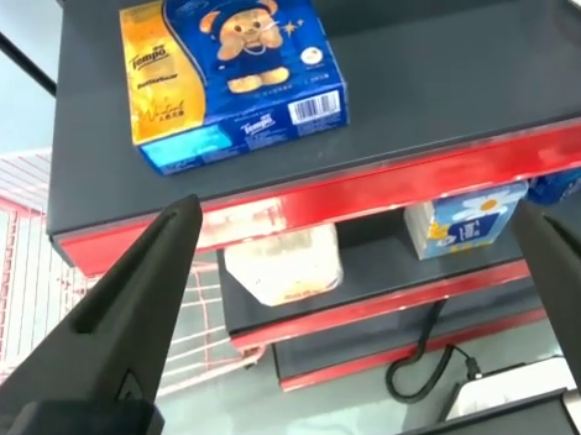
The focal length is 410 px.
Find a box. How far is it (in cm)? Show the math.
Pixel: (235, 82)
Opposite edges: (129, 95), (328, 46)
Size in pixels = sqrt((328 - 129)^2 + (95 - 46)^2) = 205 px
Actual size: about 15.4 cm
Depth = focal length * actual size / size in pixels = 410 * 15.4 / 205 = 30.8 cm
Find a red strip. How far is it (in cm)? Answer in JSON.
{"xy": [474, 333], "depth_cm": 108.9}
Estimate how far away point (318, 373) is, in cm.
106.7
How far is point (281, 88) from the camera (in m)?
0.29
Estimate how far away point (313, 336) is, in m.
1.07
